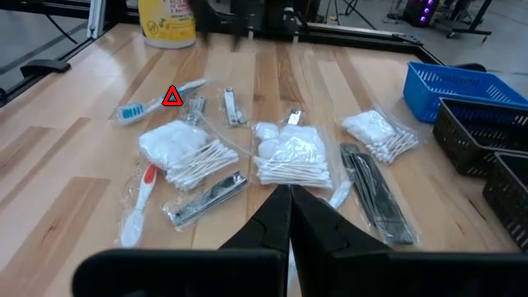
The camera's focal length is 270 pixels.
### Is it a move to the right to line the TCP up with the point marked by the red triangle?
no

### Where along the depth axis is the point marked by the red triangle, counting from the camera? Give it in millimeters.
386 mm

